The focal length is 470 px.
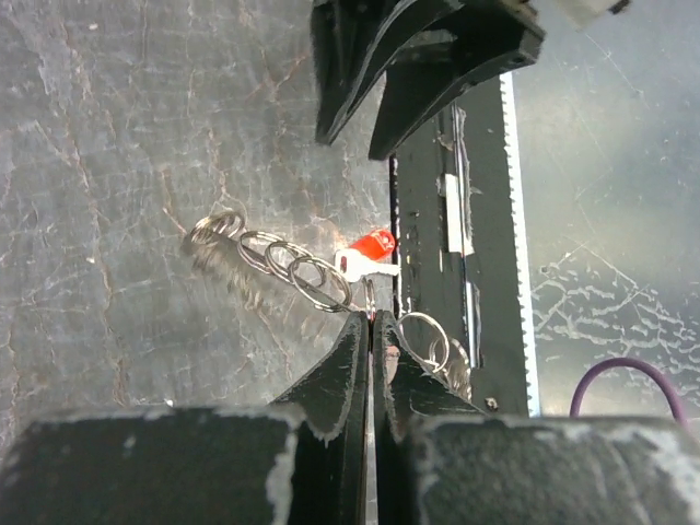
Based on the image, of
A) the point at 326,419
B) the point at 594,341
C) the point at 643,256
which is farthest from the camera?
the point at 643,256

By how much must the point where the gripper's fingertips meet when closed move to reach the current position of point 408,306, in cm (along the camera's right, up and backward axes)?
(4.0, -1.6, -22.6)

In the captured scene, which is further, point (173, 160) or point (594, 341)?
point (594, 341)

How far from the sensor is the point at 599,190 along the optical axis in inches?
18.08

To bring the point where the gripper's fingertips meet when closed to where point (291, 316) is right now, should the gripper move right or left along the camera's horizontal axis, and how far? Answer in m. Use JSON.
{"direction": "left", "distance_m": 0.049}

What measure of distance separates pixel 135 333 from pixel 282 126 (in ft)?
0.61

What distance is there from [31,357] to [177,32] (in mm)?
248

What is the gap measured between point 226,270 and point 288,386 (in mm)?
93

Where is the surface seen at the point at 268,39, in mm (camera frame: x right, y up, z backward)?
(-65, 179, -384)

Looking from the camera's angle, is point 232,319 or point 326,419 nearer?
point 326,419

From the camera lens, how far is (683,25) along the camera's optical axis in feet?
1.82

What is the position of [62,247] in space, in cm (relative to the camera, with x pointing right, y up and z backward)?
(-18.4, 0.9, -31.2)

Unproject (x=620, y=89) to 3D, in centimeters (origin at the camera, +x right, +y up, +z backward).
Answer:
(29.7, 19.0, -49.8)

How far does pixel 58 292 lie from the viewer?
30.7cm

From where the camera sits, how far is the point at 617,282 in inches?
17.45

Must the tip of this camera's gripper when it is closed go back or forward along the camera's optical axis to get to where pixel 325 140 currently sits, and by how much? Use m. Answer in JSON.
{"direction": "forward", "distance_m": 0.150}

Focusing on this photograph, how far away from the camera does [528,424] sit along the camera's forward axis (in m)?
0.03

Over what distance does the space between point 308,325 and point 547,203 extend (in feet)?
0.83

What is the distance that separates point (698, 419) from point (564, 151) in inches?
11.67

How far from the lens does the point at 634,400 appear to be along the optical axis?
1.387 feet

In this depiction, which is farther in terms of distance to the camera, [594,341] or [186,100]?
[594,341]

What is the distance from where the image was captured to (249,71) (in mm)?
374

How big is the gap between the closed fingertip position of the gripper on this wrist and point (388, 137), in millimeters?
195

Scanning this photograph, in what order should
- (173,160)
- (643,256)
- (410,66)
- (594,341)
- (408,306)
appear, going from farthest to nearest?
1. (643,256)
2. (594,341)
3. (408,306)
4. (173,160)
5. (410,66)

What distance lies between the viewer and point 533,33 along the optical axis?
0.25m

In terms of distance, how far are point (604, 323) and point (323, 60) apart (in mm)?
343

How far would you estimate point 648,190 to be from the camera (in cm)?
48.1
